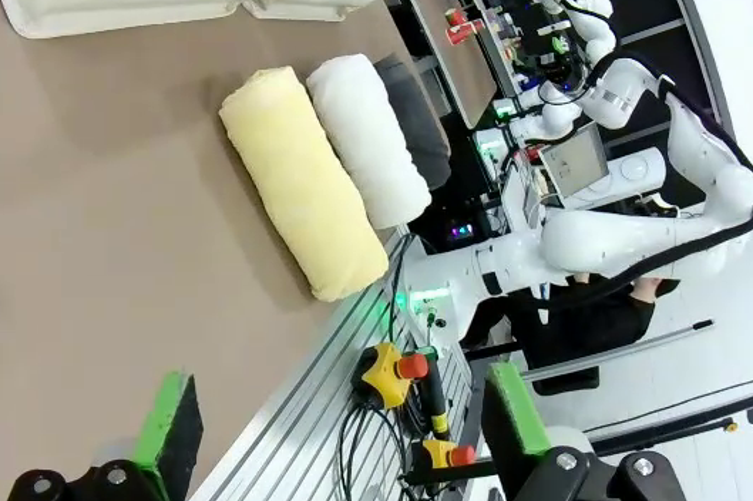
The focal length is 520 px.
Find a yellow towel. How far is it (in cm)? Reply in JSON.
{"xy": [313, 204], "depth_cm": 44.3}
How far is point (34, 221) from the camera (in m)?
0.27
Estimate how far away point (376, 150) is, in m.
0.59
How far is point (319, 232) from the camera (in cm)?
44.9
